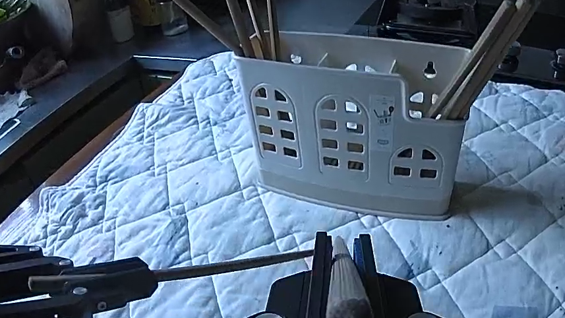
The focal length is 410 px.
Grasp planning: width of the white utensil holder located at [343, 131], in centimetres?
I'd put it at 18.3 cm.
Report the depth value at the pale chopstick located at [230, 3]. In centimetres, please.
Maybe 28.6 cm.
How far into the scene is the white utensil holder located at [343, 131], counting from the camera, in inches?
Estimated at 12.7 in.
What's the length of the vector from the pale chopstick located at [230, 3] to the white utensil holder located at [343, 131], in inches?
Approximately 5.3 in.
